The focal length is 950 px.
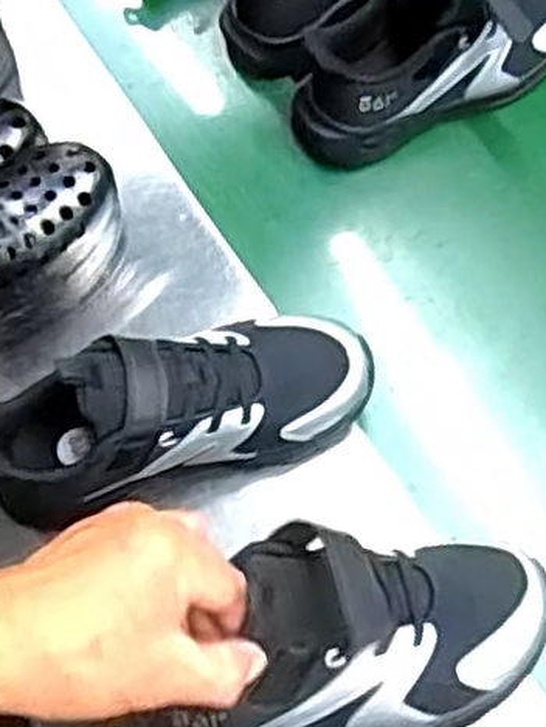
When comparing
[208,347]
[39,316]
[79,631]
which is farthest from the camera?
[39,316]

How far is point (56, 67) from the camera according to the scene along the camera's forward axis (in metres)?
0.689

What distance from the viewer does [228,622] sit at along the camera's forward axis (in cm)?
44.5

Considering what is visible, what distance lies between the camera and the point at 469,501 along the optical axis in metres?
0.604

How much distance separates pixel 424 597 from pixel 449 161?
31.5 cm

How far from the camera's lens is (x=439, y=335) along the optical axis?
644mm

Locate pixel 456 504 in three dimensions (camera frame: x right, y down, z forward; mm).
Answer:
(116, 88, 605)

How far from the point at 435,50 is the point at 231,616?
368 mm

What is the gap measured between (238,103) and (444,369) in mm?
256

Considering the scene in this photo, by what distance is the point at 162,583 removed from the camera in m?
0.402

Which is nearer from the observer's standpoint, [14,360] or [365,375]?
[365,375]

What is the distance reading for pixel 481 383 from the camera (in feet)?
2.065

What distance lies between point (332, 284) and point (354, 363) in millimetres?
122

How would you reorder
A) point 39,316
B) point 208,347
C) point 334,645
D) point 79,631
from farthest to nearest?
point 39,316 → point 208,347 → point 334,645 → point 79,631

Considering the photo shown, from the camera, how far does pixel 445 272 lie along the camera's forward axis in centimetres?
65.0

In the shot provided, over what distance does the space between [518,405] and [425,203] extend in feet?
0.508

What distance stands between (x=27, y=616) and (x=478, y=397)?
1.112 ft

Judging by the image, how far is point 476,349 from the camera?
636mm

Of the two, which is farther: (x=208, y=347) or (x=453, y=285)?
(x=453, y=285)

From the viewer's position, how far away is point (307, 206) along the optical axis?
0.676 metres

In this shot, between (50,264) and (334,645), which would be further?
(50,264)

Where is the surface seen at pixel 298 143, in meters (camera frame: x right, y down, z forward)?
(0.018, -0.160, 0.683)

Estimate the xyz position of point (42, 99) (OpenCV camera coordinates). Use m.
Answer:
(-0.163, -0.188, 0.681)
